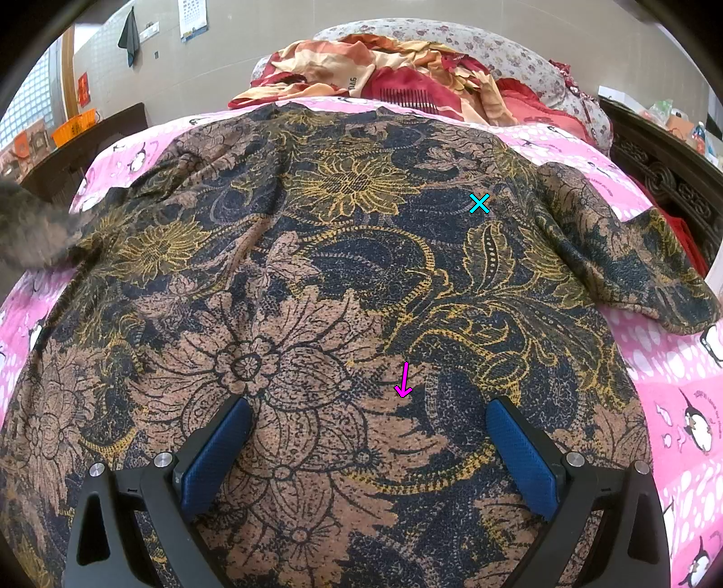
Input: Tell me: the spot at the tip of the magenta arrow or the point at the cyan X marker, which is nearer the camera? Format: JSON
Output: {"value": "spot at the tip of the magenta arrow"}
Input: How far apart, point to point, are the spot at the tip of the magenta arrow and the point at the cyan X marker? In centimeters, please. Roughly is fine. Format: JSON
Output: {"value_cm": 15}
